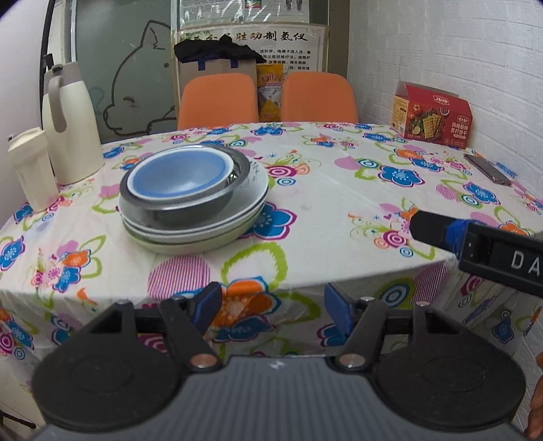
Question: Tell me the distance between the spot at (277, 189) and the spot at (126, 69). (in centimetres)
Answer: 160.1 cm

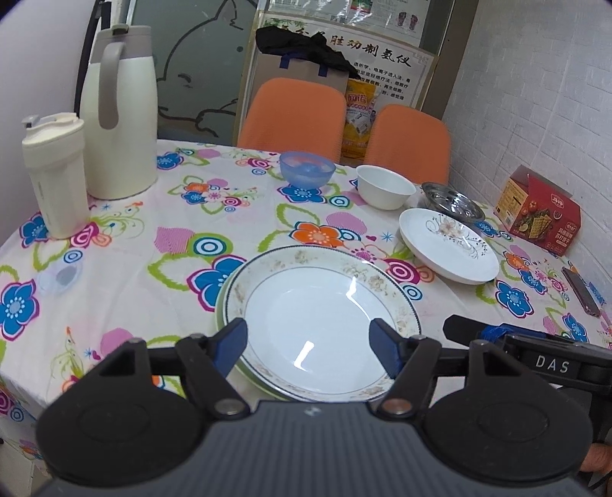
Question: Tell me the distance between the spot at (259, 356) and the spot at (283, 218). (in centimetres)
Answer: 22.7 cm

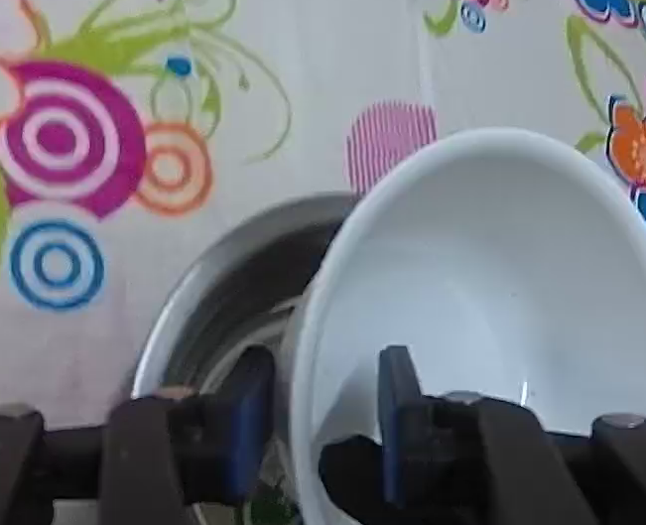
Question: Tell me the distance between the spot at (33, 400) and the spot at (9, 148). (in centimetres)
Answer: 7.1 cm

